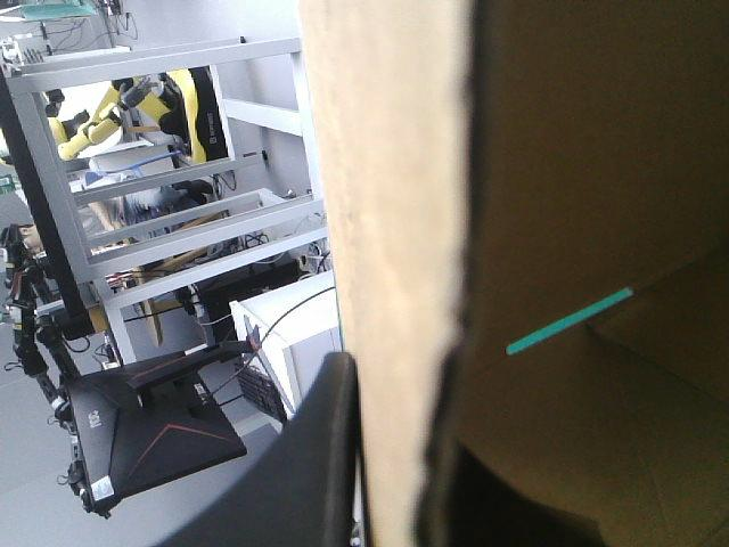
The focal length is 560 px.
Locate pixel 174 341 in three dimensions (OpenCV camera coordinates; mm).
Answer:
(-795, 414, 2424)

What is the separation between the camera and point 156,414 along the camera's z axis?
1.596m

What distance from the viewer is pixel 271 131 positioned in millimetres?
2860

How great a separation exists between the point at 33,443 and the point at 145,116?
2019 mm

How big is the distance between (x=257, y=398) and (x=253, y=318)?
30.3 cm

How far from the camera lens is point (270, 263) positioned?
239.1 cm

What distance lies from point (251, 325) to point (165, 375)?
0.957ft

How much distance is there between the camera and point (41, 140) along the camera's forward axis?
1.674m

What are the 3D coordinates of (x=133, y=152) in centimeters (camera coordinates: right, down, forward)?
(-144.1, -58.9, 360.5)

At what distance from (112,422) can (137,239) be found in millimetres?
1299

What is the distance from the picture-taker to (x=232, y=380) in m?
1.991

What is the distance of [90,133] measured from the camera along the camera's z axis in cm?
336.4

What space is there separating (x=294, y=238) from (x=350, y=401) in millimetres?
2210

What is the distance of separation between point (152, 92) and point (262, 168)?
3.067ft

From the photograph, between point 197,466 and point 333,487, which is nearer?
point 333,487

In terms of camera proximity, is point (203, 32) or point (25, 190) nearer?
point (25, 190)

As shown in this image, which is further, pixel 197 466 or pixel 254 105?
pixel 254 105

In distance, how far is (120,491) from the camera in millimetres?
1328

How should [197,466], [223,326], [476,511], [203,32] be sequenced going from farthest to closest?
1. [203,32]
2. [223,326]
3. [197,466]
4. [476,511]

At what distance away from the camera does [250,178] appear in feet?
10.832

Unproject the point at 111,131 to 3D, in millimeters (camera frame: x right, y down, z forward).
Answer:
(-1509, -685, 3435)

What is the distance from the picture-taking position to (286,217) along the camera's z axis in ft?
7.325

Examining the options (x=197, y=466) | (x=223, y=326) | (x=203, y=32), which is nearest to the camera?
(x=197, y=466)
